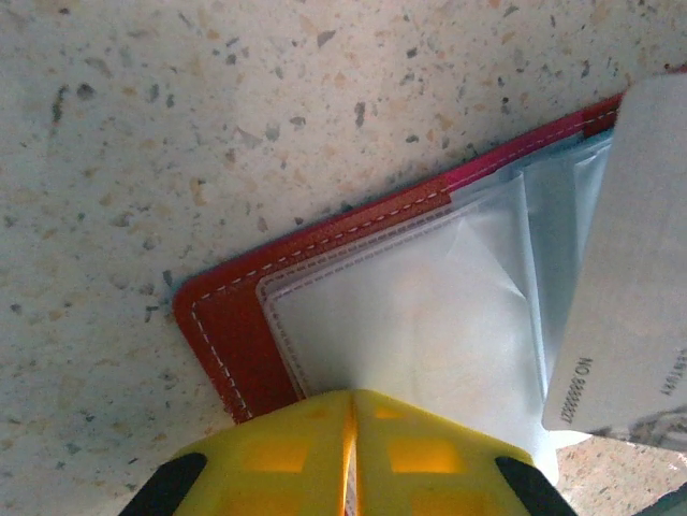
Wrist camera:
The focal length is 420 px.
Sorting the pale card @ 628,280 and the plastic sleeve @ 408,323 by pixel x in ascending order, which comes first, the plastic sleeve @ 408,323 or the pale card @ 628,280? The plastic sleeve
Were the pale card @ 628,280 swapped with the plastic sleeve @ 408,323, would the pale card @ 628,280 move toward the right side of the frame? No
